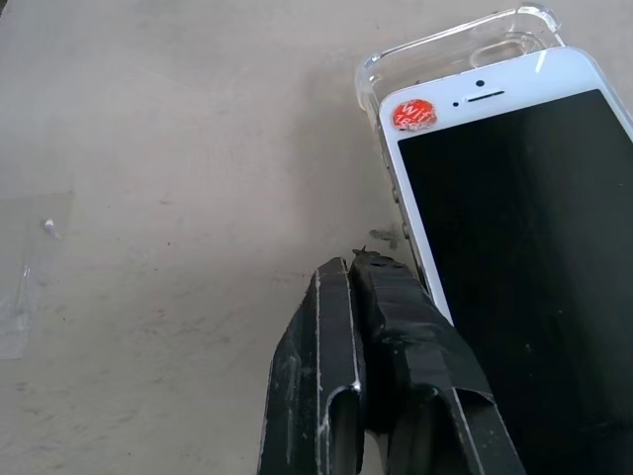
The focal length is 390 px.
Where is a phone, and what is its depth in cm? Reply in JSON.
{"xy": [539, 312], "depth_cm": 8.4}
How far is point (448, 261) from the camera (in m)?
0.091
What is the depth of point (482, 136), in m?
0.099
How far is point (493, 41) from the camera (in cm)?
11.6
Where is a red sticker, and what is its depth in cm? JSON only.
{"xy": [413, 114], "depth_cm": 10.4}
